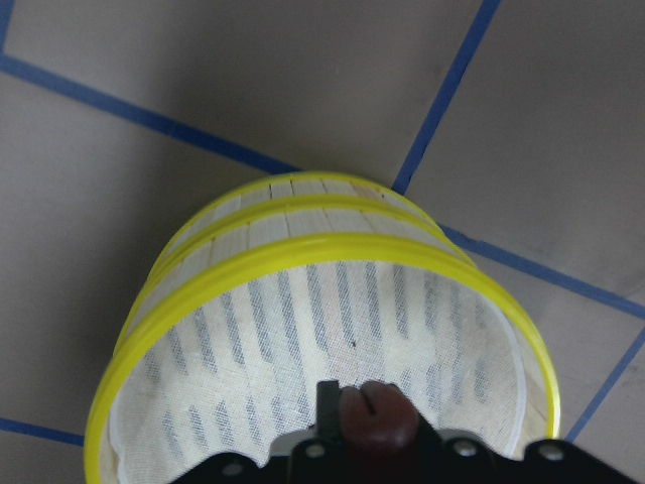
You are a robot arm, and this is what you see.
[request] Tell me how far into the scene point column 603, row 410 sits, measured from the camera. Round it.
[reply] Approximately 39 centimeters
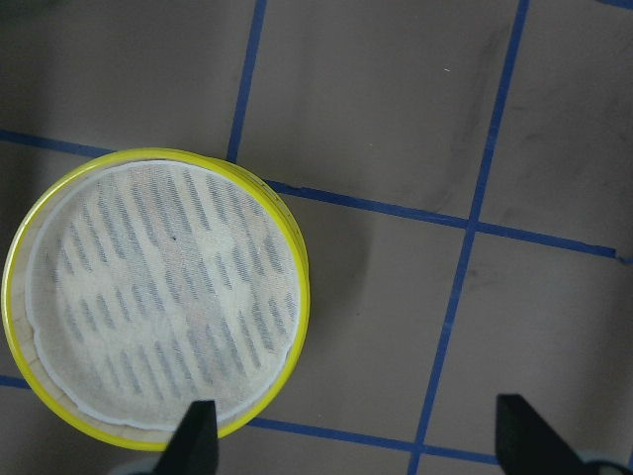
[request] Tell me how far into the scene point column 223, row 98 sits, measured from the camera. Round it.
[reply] Approximately 43 centimeters
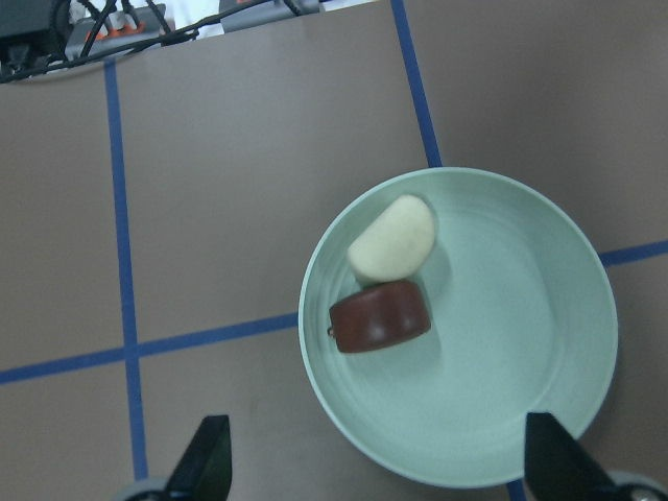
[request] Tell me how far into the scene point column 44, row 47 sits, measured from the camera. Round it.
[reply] Approximately 42 centimeters
